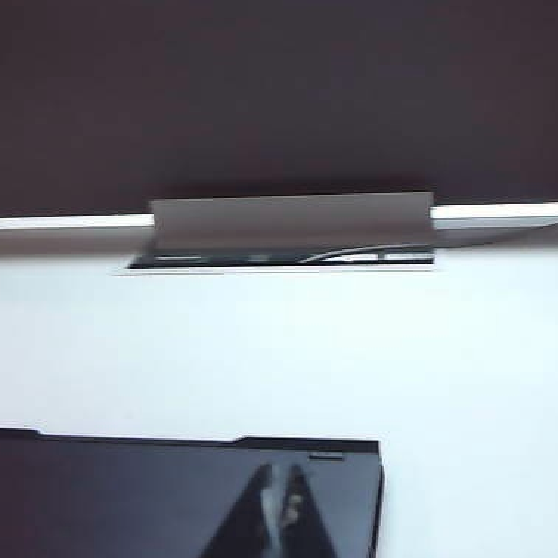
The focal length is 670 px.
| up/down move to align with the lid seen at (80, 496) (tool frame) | down: 30.5 cm |
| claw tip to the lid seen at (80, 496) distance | 40.2 cm |
